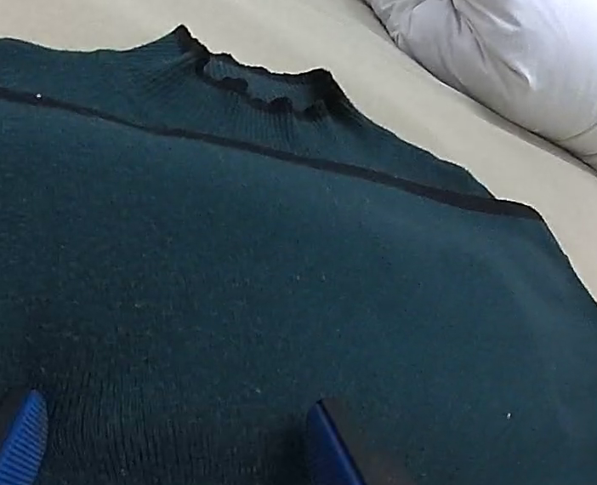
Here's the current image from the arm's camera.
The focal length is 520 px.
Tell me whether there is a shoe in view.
No, there is no shoe in view.
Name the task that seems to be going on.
Handling or folding clothing
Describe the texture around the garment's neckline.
The fabric around the neckline has fine ribbing.
Answer this for the image: point (220,456) closer to the camera than point (364,218)?
yes
